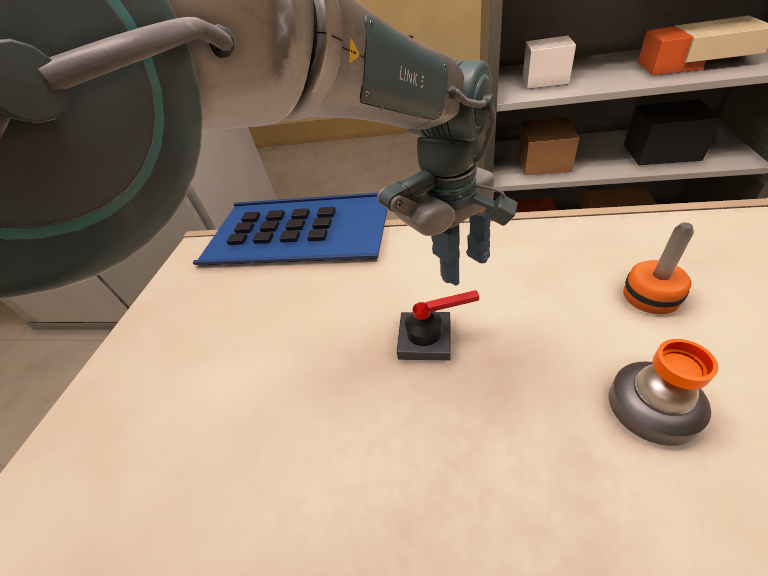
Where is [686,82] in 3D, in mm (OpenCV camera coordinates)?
(960, -652, 1194)

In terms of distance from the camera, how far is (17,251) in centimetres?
9.3

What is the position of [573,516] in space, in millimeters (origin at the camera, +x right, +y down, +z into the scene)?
(239, 288, 474)

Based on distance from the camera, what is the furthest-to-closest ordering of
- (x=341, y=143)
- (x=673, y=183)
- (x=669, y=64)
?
1. (x=341, y=143)
2. (x=673, y=183)
3. (x=669, y=64)

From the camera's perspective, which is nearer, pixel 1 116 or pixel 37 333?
pixel 1 116

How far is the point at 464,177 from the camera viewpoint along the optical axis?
42.9 centimetres

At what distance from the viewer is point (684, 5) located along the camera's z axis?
4.494 feet

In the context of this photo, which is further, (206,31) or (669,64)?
(669,64)

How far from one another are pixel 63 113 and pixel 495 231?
0.874m

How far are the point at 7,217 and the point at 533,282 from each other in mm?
777

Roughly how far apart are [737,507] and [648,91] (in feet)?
4.116

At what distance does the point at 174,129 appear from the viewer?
11.8 centimetres

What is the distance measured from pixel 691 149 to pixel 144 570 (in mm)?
1930

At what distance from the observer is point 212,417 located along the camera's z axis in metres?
0.654

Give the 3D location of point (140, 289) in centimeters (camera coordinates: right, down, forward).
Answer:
(-107.9, 0.7, 166.7)

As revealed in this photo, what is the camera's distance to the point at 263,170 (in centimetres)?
174.5

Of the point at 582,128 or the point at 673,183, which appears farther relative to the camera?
the point at 673,183

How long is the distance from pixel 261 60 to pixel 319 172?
2866mm

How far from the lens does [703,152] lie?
1.398 meters

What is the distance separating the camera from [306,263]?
0.915 metres

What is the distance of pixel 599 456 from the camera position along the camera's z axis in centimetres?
51.8

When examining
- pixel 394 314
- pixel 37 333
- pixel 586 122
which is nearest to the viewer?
pixel 394 314

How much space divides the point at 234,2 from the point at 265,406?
617 mm
